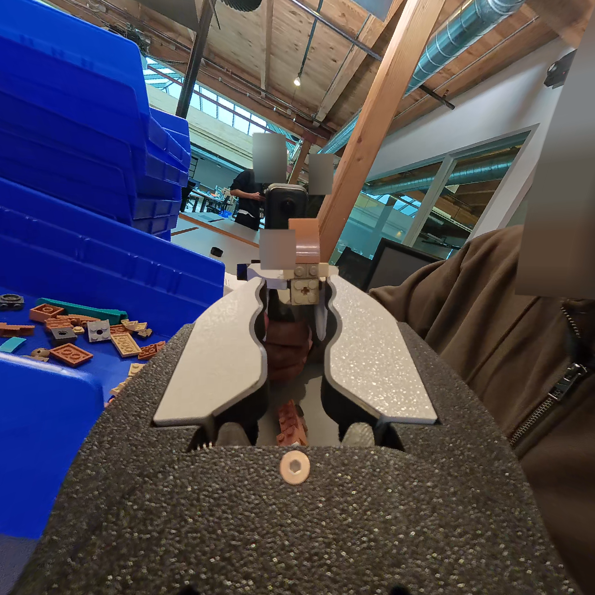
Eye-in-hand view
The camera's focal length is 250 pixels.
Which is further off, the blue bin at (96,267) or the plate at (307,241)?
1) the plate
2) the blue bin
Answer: 2)
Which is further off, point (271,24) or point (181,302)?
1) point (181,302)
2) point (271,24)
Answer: 2)
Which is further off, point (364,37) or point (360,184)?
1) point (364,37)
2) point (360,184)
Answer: 1)
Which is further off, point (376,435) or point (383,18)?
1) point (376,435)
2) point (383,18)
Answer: 2)
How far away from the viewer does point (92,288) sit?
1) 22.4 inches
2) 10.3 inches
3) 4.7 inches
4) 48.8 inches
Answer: 2)
